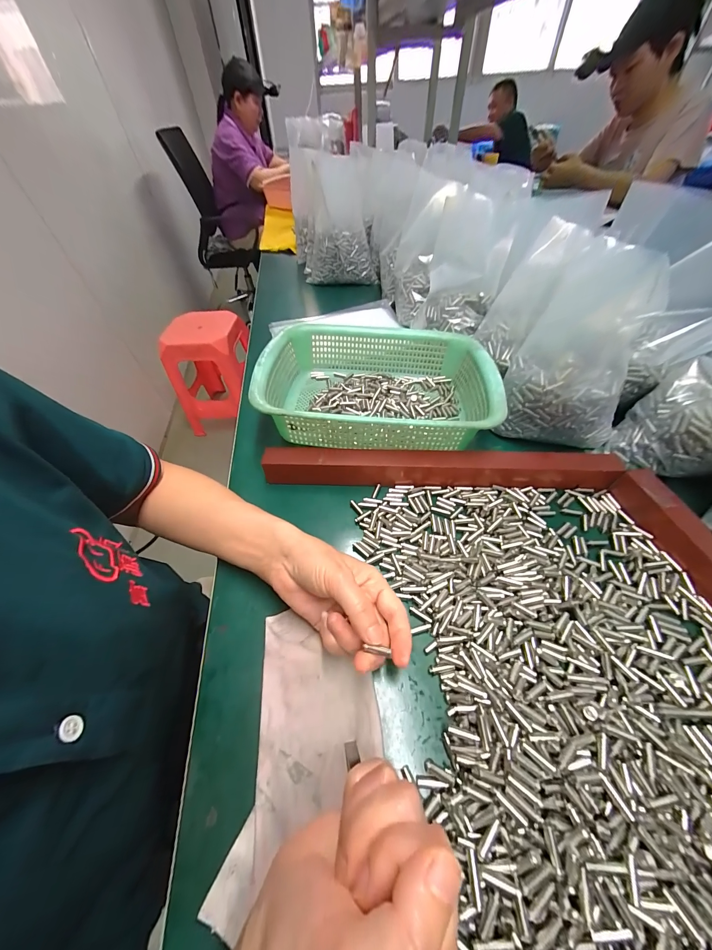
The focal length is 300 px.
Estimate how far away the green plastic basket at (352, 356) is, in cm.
41.8
